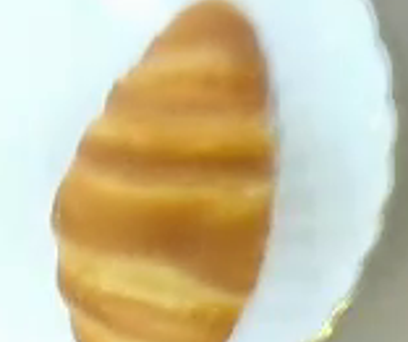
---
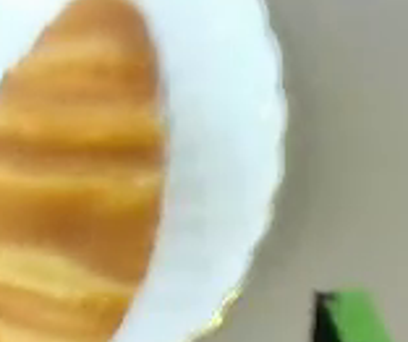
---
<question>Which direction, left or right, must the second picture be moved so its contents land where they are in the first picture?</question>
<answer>right</answer>
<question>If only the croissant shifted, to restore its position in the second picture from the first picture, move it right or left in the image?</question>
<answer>left</answer>
